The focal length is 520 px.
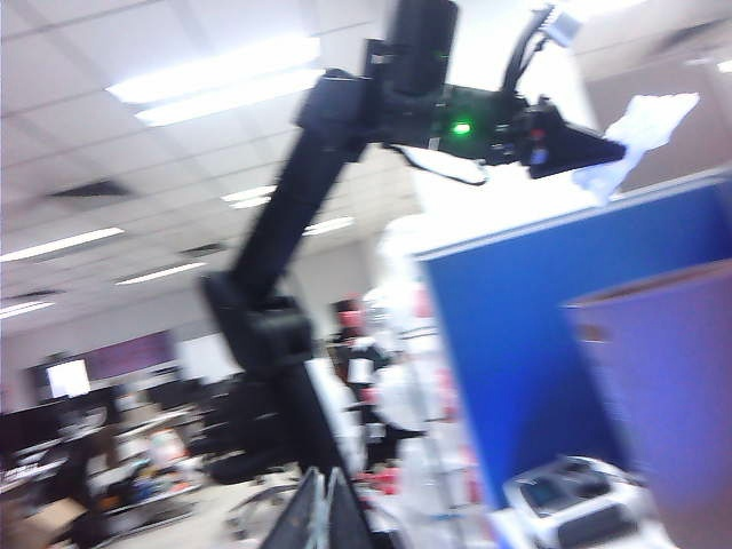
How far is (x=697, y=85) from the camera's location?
2.068 metres

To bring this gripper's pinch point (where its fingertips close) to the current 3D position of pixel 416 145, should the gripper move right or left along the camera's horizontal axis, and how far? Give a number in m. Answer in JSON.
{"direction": "right", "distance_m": 0.046}

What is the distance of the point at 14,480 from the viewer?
8.742 feet

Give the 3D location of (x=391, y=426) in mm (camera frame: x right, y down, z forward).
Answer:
(75, 608, 2063)

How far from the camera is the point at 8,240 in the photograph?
13.746 ft

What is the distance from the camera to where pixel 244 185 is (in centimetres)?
454.9

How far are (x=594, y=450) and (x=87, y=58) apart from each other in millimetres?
2744

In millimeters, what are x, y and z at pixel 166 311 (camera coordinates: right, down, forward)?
(-2183, 411, 5520)

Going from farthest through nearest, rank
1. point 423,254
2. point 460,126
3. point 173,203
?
point 173,203 > point 423,254 > point 460,126

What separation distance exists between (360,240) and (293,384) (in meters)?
4.742

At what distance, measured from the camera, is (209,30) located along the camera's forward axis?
2.575 m

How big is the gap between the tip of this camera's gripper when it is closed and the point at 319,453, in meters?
0.435

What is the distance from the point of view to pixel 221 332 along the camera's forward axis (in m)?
0.541

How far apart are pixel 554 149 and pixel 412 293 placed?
1499 millimetres

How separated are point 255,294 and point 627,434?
0.406 meters

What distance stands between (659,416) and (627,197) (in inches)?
21.91

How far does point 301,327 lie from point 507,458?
19.38 inches

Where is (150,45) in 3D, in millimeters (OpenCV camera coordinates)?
(-1089, -1115, 2561)

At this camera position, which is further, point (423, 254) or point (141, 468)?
point (141, 468)

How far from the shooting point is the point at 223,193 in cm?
456.8

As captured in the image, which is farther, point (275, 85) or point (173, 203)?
point (173, 203)

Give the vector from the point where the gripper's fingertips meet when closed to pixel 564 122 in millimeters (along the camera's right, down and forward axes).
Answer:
(162, -156, 320)

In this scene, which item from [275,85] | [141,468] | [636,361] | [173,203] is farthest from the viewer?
[173,203]

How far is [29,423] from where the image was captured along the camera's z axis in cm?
315.8

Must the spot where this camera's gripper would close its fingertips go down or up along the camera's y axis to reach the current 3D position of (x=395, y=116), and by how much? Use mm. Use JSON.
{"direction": "up", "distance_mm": 165}

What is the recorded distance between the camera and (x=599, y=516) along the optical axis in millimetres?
668

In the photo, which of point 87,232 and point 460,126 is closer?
point 460,126
